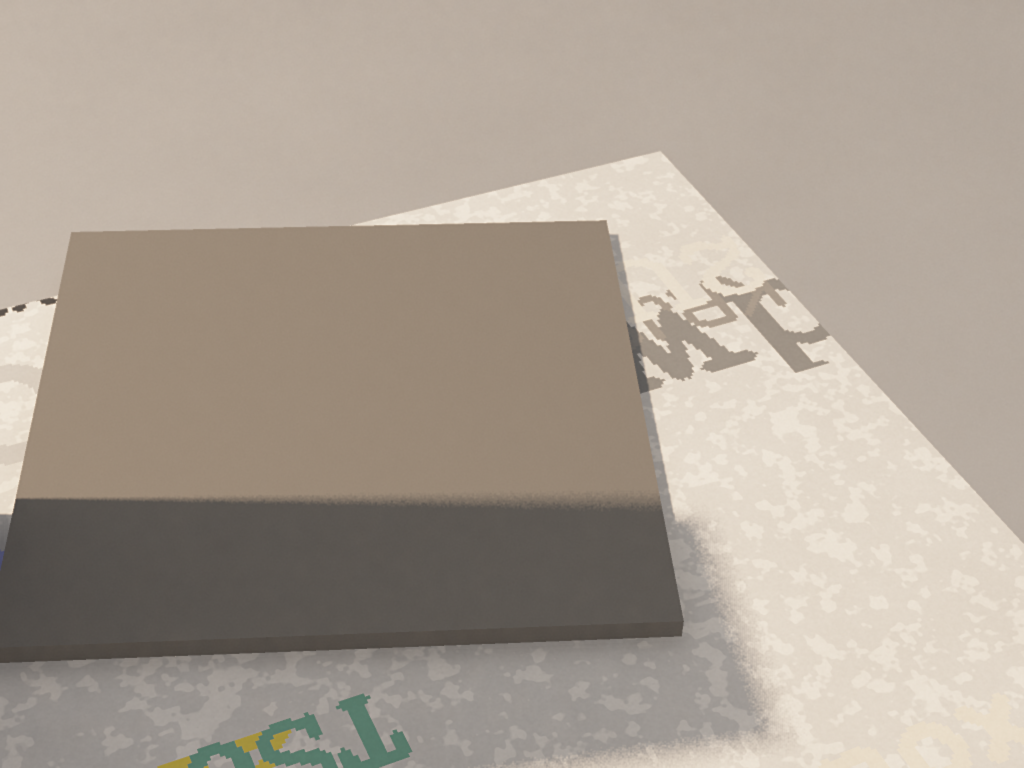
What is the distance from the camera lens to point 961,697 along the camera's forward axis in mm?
262

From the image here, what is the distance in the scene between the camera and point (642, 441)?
11.76 inches

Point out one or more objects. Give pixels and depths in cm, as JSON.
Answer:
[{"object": "tile", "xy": [336, 447], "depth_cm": 29.6}]

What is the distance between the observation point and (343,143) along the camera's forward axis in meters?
0.378

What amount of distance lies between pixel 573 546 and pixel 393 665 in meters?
0.036

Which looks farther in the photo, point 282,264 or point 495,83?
point 495,83

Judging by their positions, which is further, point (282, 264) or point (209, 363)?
point (282, 264)

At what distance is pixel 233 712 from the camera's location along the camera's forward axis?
0.842 ft

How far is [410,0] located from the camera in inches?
16.85

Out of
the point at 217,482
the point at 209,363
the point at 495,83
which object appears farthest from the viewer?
the point at 495,83

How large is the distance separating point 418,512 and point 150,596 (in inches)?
1.80

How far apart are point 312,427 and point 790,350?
9.2 centimetres

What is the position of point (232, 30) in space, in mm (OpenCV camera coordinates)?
(-68, -86, 415)

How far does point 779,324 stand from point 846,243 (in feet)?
0.114

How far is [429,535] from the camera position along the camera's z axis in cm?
28.0

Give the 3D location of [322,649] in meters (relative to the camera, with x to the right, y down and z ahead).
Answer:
(-0.030, 0.041, 0.266)

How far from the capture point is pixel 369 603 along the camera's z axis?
0.882 ft

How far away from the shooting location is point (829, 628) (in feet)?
0.893
